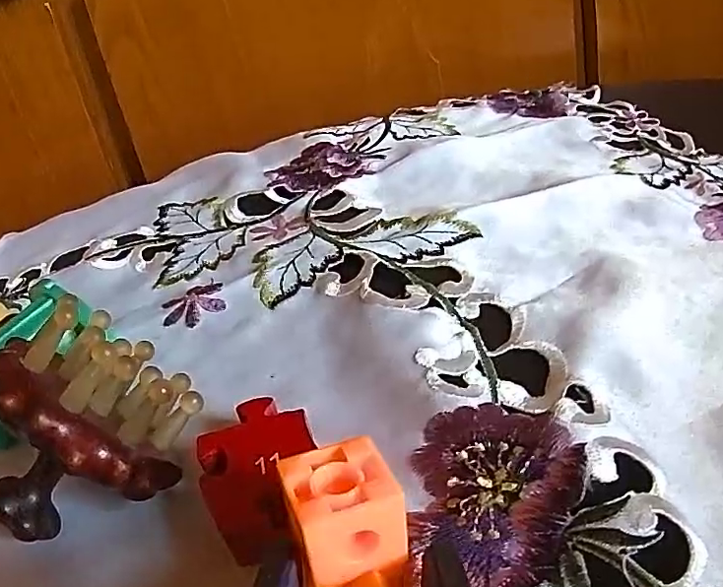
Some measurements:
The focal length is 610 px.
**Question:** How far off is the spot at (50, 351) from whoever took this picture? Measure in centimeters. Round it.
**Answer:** about 14 cm

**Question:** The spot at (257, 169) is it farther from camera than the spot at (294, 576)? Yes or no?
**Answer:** yes

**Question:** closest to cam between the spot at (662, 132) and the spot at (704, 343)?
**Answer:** the spot at (704, 343)

